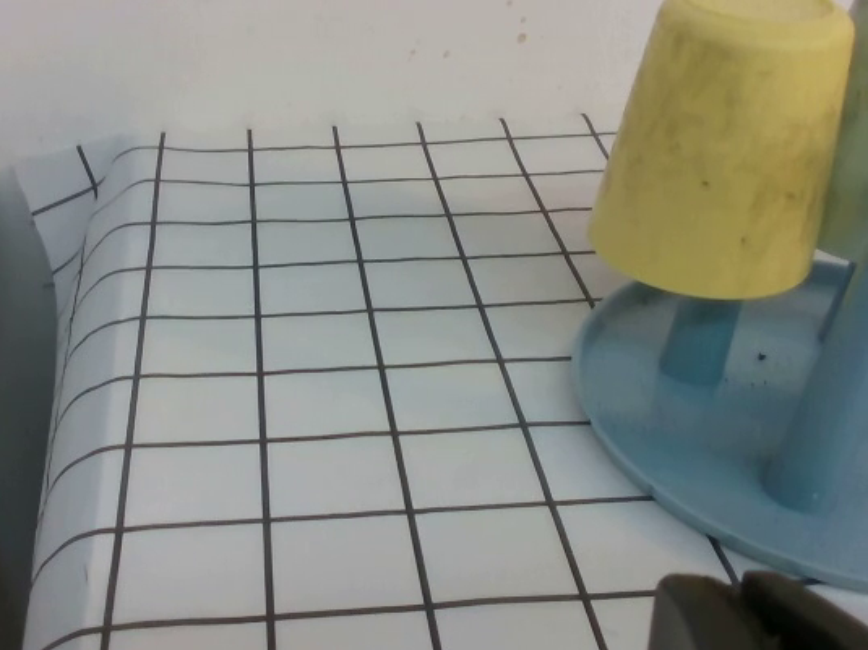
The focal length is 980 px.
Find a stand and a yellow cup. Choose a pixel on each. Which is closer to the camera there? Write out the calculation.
Stand: pixel (690, 436), depth ≈ 36.6 cm
Yellow cup: pixel (726, 143), depth ≈ 30.8 cm
Depths: 30.8 < 36.6
Closer to the camera: yellow cup
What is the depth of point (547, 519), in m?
0.34
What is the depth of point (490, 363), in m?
0.41
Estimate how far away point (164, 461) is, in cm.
35.9
